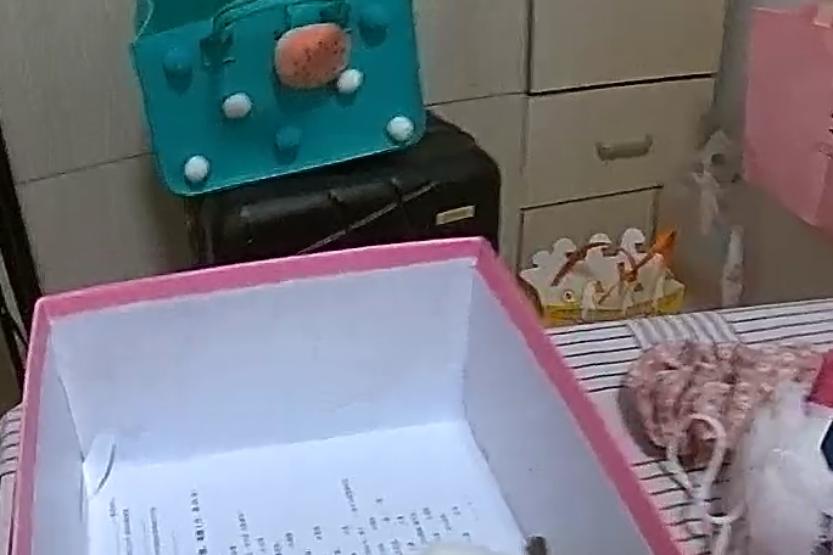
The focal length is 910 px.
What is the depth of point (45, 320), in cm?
38.7
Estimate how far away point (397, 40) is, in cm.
91.5
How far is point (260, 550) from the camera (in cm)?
41.5
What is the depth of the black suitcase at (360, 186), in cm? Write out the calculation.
Real size ≈ 35.5 cm
Opposite edges: (194, 197), (499, 177)
Size in the image = √((499 − 194)² + (197 − 177)²) = 306 px
Distance from the camera = focal length × real size / size in the image = 910 × 35.5 / 306 = 105.6 cm
